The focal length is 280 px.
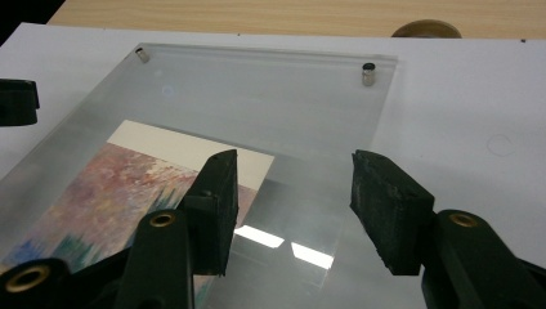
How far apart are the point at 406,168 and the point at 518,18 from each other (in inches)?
5.83

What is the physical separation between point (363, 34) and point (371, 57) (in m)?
0.06

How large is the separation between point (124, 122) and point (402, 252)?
0.21 metres

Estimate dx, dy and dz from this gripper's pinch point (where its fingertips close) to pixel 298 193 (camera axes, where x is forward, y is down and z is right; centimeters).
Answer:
(5.6, 1.7, 0.6)

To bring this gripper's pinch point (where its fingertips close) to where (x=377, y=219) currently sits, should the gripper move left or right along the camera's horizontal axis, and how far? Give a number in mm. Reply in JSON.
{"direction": "right", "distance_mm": 22}

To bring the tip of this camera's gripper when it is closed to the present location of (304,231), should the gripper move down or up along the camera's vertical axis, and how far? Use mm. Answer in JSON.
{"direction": "down", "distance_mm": 37}

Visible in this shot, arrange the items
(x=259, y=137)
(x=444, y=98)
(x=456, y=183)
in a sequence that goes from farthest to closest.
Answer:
(x=259, y=137), (x=444, y=98), (x=456, y=183)

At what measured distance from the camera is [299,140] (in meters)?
0.18

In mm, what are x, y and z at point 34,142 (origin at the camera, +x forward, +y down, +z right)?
(286, -12, -245)

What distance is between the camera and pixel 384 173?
0.08 m

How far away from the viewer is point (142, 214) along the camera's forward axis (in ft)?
0.51

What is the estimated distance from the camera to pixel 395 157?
158 mm

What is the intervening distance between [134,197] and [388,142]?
0.500 ft

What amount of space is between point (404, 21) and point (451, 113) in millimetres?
109

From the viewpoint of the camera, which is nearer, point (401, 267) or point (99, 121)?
point (401, 267)

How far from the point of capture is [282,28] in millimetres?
268

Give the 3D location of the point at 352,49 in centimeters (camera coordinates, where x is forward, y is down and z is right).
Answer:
(20.0, -7.5, 5.7)

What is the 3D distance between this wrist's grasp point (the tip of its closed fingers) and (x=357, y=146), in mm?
71

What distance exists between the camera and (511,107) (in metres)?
0.15

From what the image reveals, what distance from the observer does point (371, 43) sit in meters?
0.20

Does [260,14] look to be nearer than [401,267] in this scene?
No

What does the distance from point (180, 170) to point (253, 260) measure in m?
0.07

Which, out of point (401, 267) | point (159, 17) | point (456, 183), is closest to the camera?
point (401, 267)

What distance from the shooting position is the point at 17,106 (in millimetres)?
183

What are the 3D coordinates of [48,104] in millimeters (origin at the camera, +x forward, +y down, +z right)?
(307, -54, -248)

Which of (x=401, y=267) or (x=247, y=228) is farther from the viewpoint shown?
(x=247, y=228)

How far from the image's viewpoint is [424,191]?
0.07m
